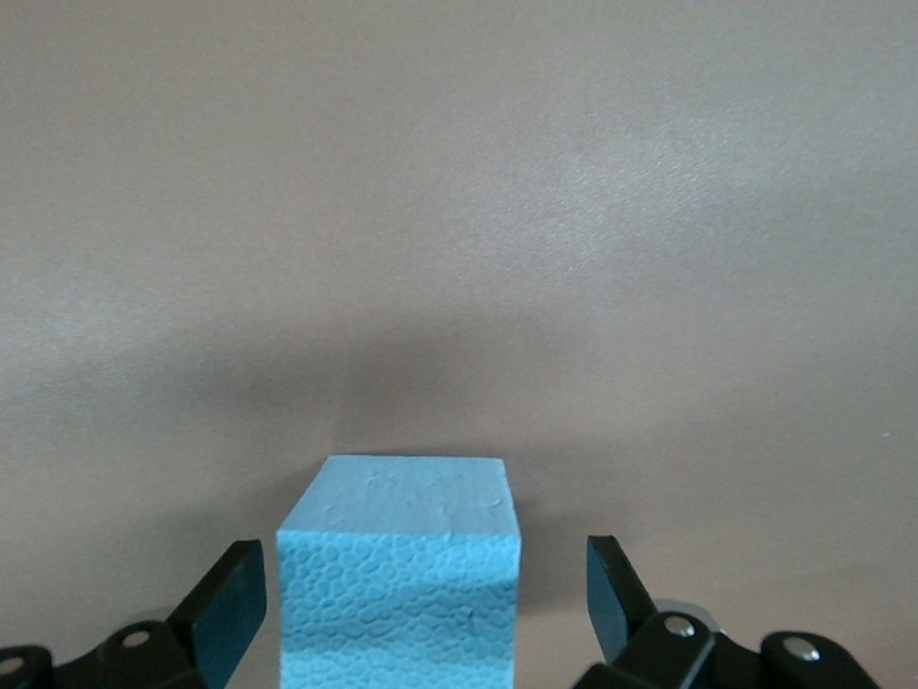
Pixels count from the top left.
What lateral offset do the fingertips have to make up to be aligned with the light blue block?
left by 0.4 cm
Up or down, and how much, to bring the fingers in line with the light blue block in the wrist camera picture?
up by 1.7 cm
